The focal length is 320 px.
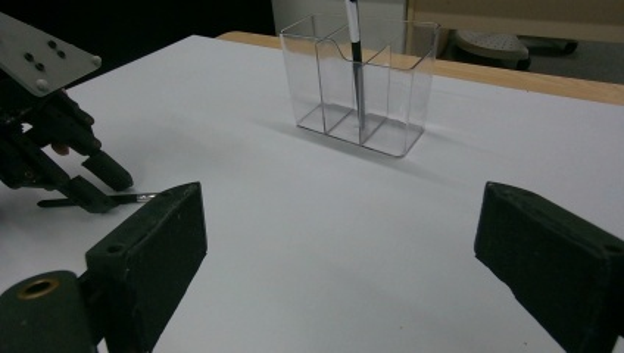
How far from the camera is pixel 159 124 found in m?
0.39

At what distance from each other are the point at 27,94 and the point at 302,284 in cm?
24.0

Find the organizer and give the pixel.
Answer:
(383,88)

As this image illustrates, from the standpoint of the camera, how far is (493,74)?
0.43 meters

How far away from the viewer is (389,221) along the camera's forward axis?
0.792 feet

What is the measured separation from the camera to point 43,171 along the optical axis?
0.786 feet

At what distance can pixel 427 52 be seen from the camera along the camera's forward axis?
252 mm

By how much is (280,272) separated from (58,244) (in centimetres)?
19.1

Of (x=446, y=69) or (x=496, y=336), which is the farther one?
(x=446, y=69)

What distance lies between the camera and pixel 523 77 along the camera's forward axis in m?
0.42

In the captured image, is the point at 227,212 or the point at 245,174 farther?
the point at 245,174

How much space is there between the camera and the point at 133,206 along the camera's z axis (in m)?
0.29

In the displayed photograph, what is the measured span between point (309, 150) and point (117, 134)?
245mm

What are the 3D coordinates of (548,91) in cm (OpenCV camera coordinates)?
(28.7, -10.2, 38.4)

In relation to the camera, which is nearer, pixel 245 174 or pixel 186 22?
pixel 245 174

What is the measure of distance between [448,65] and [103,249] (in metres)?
0.51

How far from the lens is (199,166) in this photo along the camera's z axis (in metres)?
0.32

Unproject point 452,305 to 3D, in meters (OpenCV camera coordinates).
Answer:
(0.084, 0.077, 0.189)
